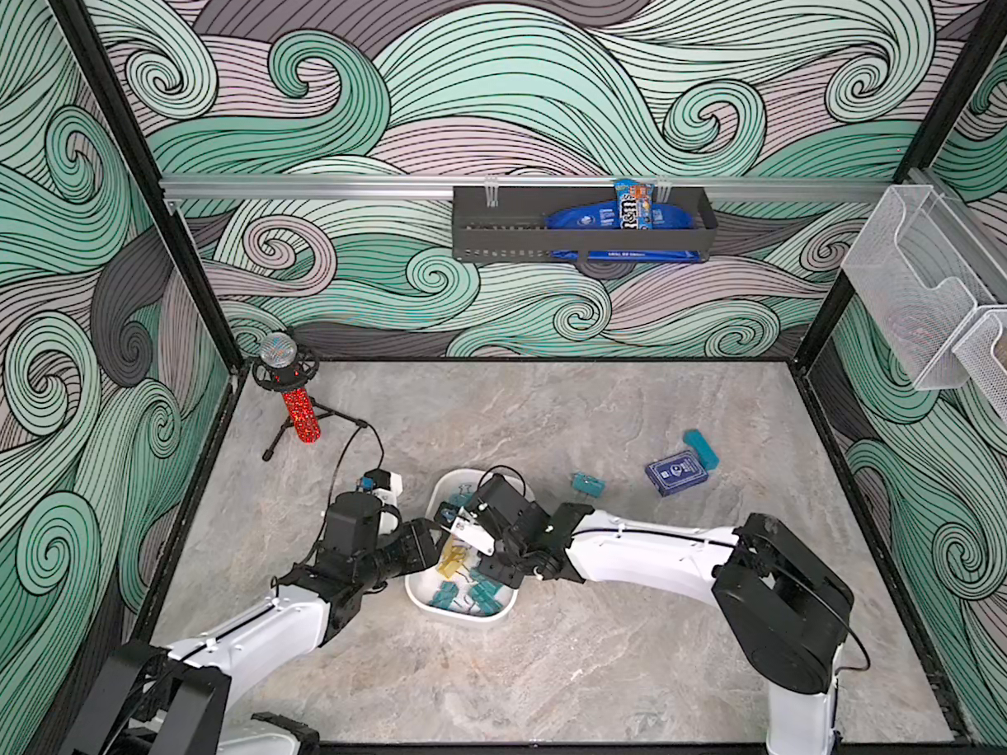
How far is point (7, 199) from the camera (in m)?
0.697
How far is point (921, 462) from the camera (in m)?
0.947
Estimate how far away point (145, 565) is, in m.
0.968
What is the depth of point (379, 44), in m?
0.833
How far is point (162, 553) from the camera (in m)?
1.011
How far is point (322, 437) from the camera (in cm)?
111.0
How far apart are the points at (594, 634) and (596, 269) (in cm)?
64.6
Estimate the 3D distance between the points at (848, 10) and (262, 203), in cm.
90.0
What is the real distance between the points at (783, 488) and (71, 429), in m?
1.100
